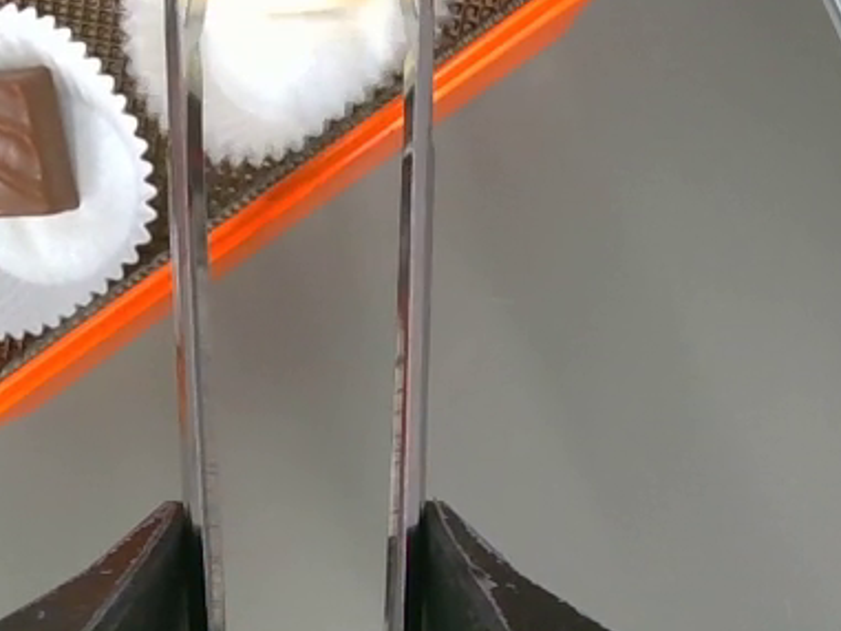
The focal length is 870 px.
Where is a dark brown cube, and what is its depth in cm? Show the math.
Location: (9, 109)
Opposite edges: (0, 72), (35, 215)
Size in the image = √((35 − 0)² + (215 − 72)²) = 147 px
Real size ≈ 3.3 cm
Distance = focal length × real size ÷ size in the image = 870 × 3.3 ÷ 147 = 19.5 cm
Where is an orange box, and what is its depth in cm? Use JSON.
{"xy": [544, 18], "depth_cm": 17.4}
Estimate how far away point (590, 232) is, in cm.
22.9
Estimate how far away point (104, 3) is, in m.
0.214
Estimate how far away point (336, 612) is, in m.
0.251
